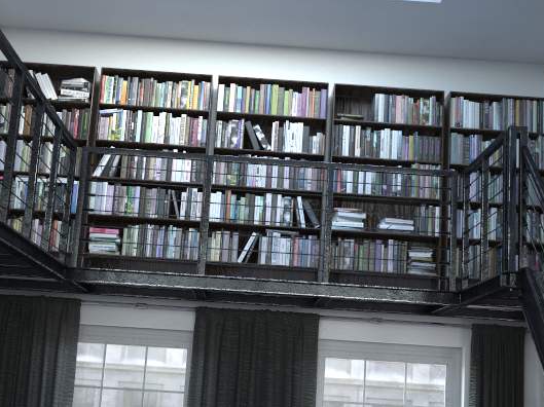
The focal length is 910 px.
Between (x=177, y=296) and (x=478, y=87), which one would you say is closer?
(x=177, y=296)

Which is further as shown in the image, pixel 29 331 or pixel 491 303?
pixel 29 331

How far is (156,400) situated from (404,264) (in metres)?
2.15

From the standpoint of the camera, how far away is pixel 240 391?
672 cm

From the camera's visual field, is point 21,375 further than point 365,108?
No

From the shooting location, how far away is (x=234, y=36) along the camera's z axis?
724cm

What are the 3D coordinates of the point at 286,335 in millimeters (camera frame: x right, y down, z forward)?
(108, 990, 6823)

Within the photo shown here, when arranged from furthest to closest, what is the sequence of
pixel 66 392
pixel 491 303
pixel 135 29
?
pixel 135 29 → pixel 66 392 → pixel 491 303

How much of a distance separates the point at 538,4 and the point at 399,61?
1367 mm

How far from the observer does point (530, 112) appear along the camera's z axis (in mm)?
7083

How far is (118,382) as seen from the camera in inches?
274

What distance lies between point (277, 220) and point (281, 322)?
2.52ft

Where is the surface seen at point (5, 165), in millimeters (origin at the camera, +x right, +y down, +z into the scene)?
(-1325, -187, 4534)

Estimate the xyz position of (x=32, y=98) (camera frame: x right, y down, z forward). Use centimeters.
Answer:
(-183, -80, 696)

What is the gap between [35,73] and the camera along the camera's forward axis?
7.01m

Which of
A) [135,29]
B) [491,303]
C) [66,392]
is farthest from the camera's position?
[135,29]

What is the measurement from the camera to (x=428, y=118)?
7.04 m

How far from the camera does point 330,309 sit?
699 centimetres

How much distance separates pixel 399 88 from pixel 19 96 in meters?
3.35

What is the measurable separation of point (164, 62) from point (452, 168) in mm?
2443

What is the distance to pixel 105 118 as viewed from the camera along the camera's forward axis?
695 cm

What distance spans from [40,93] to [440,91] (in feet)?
10.8

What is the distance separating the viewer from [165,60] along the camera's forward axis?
24.1 ft
